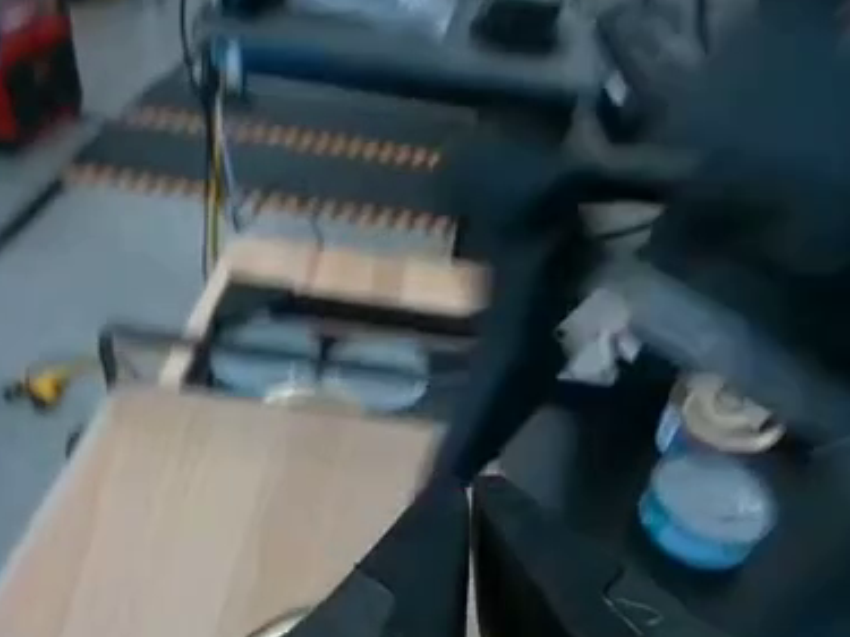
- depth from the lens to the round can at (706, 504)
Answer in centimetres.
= 52
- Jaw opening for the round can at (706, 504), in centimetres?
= 8
